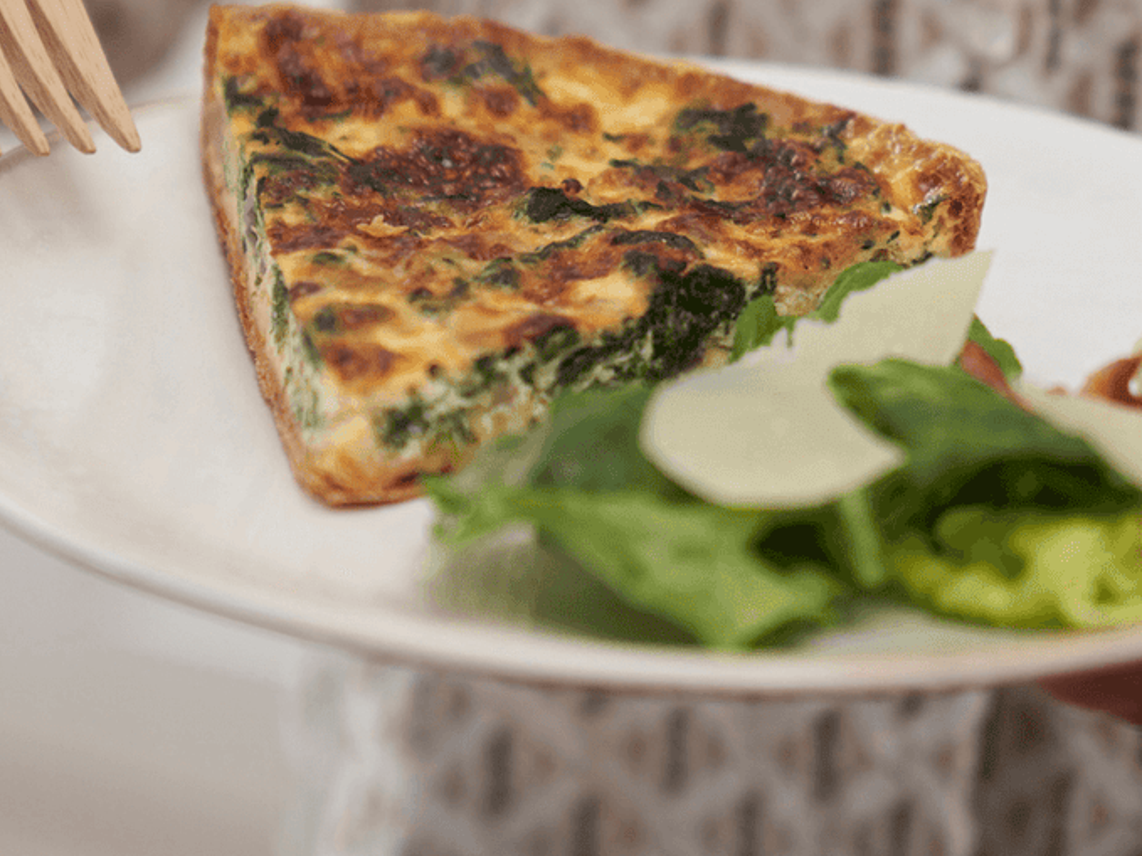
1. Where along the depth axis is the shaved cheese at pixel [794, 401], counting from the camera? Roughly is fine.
about 318 mm
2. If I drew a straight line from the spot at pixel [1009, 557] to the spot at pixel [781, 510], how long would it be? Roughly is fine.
about 26 mm
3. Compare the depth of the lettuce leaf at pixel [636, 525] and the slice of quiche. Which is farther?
the slice of quiche
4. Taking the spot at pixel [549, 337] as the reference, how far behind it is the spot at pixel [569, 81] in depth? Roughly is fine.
about 84 mm
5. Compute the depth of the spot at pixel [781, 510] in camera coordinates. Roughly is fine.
about 308 mm
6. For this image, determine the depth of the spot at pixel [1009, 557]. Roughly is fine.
about 301 mm
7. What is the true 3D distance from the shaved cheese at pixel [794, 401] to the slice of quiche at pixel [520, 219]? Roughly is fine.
about 75 mm
